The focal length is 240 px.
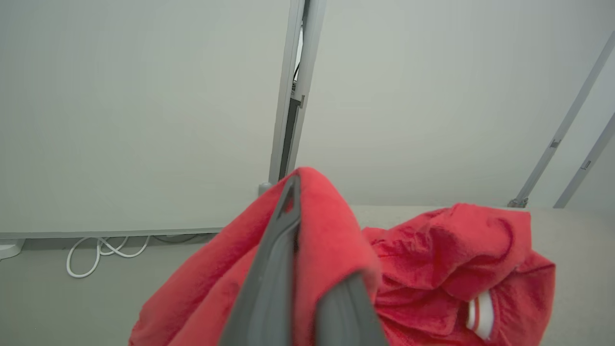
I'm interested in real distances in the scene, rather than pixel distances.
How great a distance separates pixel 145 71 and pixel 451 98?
82.9 cm

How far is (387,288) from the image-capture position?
0.707 ft

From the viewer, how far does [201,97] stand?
1.782ft

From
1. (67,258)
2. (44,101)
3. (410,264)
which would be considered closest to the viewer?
(410,264)

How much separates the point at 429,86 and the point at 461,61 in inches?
4.49

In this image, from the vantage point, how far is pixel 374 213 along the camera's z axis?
44.3cm

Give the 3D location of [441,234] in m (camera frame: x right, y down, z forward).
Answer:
(0.112, 0.052, 0.190)

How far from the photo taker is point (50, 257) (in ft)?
1.995

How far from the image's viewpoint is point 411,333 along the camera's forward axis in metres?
0.215

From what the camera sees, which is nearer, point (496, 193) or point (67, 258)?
point (67, 258)

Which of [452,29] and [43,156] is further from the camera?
[452,29]

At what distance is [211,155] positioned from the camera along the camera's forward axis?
0.613 metres

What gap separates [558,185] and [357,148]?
1018mm

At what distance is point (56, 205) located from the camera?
1.843 feet

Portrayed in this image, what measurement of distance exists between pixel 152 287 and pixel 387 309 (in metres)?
0.630

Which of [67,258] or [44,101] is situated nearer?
[44,101]

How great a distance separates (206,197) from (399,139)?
613 mm

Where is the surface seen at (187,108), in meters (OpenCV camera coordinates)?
(-0.276, -0.146, 0.545)

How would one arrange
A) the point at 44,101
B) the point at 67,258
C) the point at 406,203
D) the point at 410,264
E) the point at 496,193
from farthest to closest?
the point at 496,193
the point at 406,203
the point at 67,258
the point at 44,101
the point at 410,264

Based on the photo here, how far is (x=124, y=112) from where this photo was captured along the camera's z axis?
0.514 meters

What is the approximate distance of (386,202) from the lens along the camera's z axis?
0.868 m

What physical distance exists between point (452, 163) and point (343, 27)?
63.3 centimetres

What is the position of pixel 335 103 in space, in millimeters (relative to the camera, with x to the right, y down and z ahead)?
(81, -185, 636)
